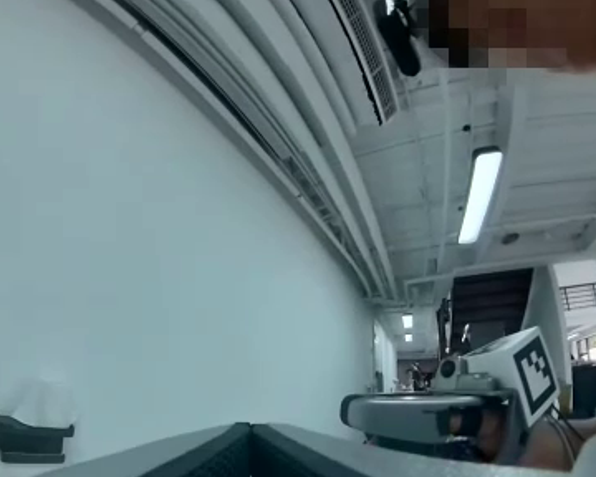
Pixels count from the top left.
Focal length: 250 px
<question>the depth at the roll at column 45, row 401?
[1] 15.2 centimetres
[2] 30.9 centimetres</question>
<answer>2</answer>
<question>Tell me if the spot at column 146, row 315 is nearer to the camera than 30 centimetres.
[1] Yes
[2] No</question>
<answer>2</answer>
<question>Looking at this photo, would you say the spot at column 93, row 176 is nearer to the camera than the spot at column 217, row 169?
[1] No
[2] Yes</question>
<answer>2</answer>
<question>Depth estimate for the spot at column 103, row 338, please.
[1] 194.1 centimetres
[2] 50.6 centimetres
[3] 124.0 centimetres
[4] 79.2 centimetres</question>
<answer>2</answer>
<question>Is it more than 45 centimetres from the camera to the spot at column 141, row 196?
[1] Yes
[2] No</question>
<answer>1</answer>
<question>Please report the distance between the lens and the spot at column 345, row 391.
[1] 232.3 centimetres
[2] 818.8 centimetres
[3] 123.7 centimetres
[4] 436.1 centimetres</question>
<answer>1</answer>
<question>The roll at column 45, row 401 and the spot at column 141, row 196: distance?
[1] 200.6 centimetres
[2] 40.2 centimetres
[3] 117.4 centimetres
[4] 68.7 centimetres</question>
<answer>4</answer>
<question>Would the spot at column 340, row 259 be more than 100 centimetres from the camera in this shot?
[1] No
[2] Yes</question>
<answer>2</answer>
